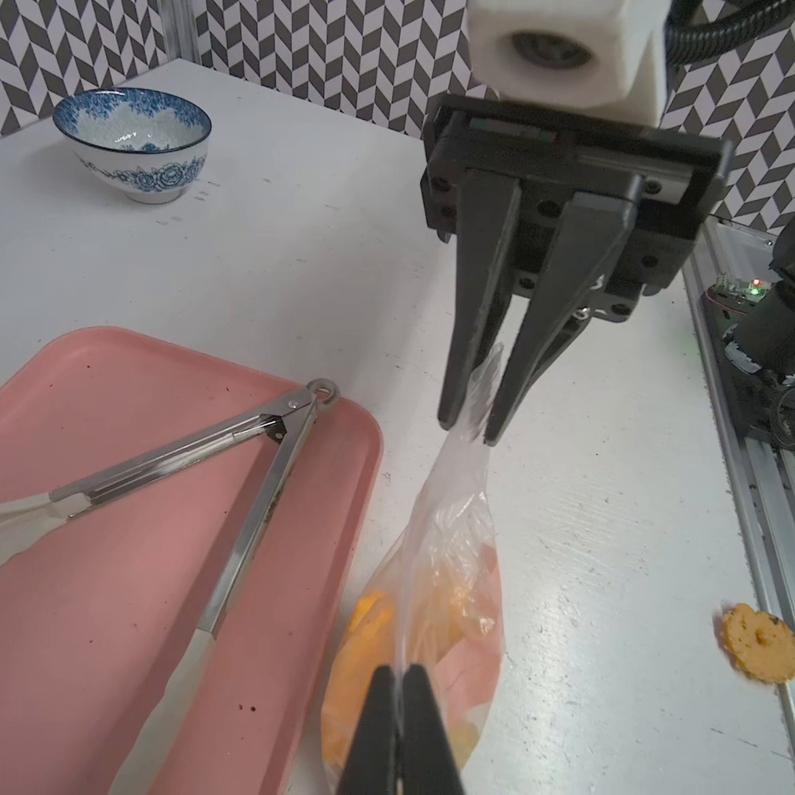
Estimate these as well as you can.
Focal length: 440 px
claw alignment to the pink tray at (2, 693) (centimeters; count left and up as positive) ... +17.0, -10.4
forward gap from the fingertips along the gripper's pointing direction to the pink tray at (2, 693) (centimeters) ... 6.6
